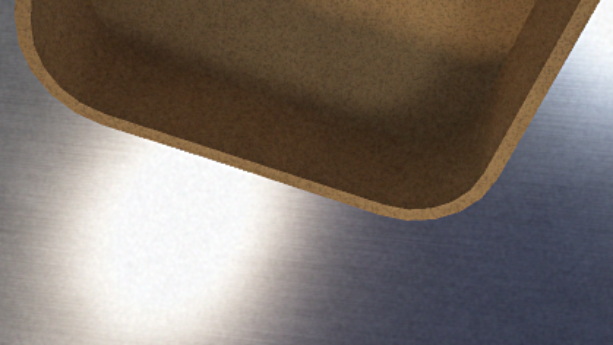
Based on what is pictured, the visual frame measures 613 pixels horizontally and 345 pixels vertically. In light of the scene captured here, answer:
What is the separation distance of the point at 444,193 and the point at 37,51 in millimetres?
156

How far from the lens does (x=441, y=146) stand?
0.295 m

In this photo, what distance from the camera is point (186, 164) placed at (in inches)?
13.28

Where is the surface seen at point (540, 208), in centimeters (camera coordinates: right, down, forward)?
(10.7, 1.6, 31.7)

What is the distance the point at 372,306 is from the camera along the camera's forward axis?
37.5 cm

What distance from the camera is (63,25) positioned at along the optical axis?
27.0 centimetres

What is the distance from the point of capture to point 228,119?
28.3cm

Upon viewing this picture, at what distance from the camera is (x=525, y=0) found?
0.256m

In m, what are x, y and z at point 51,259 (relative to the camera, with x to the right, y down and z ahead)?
(-0.137, 0.047, 0.395)

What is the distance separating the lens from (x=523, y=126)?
23.7 centimetres

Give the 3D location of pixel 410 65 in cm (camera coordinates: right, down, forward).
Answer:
(4.2, -4.3, 28.1)

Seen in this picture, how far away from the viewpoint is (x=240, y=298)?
389 mm

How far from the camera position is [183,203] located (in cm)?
35.3
